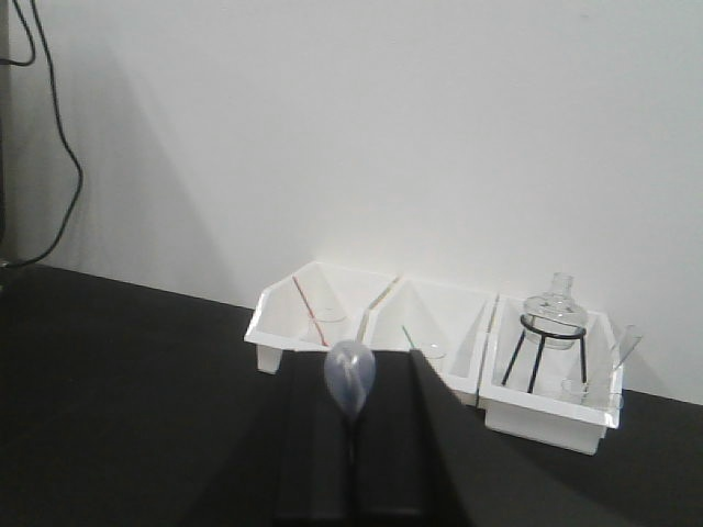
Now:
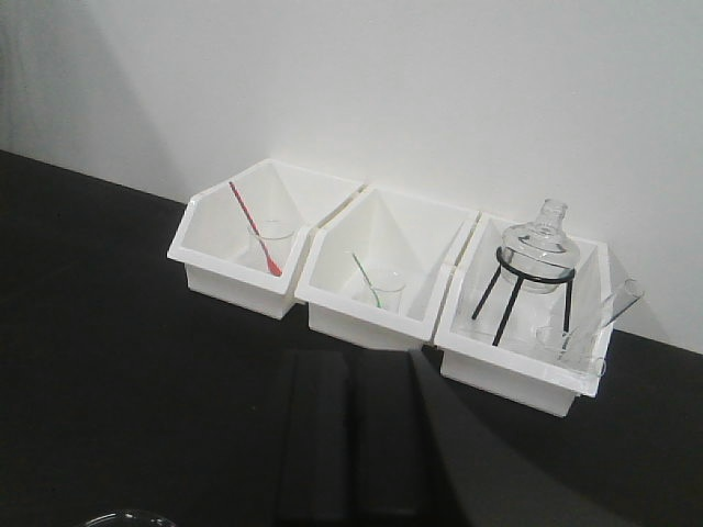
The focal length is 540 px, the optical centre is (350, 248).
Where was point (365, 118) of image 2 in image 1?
[395, 222]
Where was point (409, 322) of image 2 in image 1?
[455, 379]
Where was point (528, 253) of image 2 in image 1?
[547, 315]
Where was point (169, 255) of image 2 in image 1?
[246, 338]
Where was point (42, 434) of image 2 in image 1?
[172, 479]
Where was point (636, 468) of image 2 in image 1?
[661, 489]
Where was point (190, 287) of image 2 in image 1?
[259, 368]
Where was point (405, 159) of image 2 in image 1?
[431, 254]
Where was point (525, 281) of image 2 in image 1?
[547, 339]
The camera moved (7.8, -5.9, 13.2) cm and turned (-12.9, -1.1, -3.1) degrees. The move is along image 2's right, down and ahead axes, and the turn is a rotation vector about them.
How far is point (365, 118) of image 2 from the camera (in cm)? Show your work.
Match in image 1: (395, 222)
Lens distortion: small
Corrected for the turn = (395, 222) rotated by (12.9, 1.1, 3.1) degrees = (412, 99)
Parallax in x = 412 - 365 = 47 px
Pixels from centre = 412 - 350 = 62 px
Depth = (focal length * move right - pixels from centre * move ahead) / parallax = (540 * 7.8 - 62 * 13.2) / 47 = (4212 - 818.4) / 47 = 3393.6 / 47 = 72.2 cm
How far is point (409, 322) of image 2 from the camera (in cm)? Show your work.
Match in image 1: (455, 379)
Lens distortion: small
Corrected for the turn = (455, 379) rotated by (12.9, 1.1, 3.1) degrees = (459, 261)
Parallax in y = 261 - 322 = -61 px
Pixels from centre = 261 - 248 = 13 px
Depth = (focal length * move down - pixels from centre * move ahead) / parallax = (540 * (-5.9) - 13 * 13.2) / (-61) = (-3186 - 171.6) / (-61) = -3357.6 / (-61) = 55.0 cm
